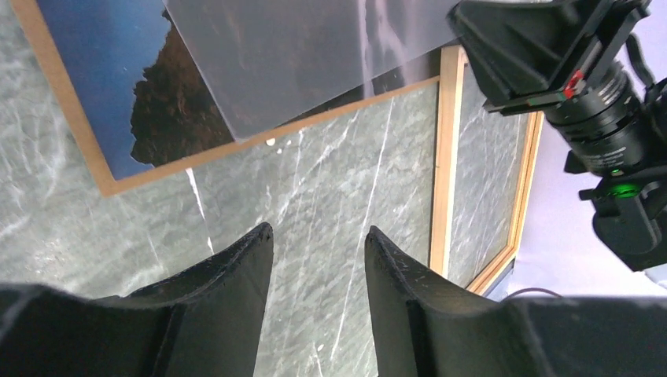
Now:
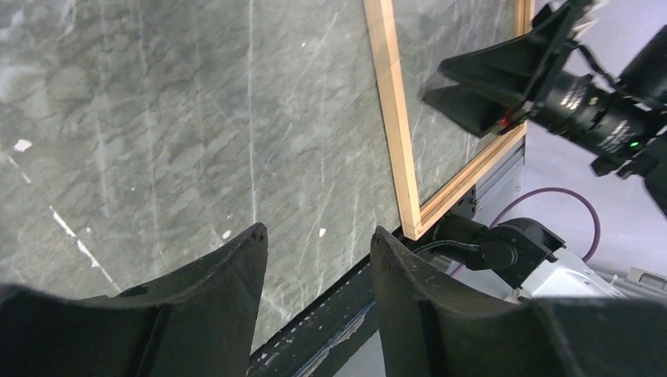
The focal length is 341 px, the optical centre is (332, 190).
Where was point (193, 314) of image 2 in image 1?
on the gripper
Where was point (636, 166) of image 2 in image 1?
moved
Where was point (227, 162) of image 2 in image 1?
[334, 295]
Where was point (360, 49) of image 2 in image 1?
[425, 208]
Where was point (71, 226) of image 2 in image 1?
hidden
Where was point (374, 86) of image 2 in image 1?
[428, 231]
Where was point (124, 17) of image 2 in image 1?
[308, 210]
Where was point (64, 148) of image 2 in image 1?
hidden
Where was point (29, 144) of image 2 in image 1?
hidden
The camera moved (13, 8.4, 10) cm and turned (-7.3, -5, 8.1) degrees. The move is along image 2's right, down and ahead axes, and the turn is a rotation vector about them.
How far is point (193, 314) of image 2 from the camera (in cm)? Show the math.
In image 1: it moves with the camera, so can't triangulate
Depth ≈ 7.1 cm
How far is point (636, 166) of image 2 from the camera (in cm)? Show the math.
In image 1: it moved, so can't triangulate
Depth ≈ 30.1 cm
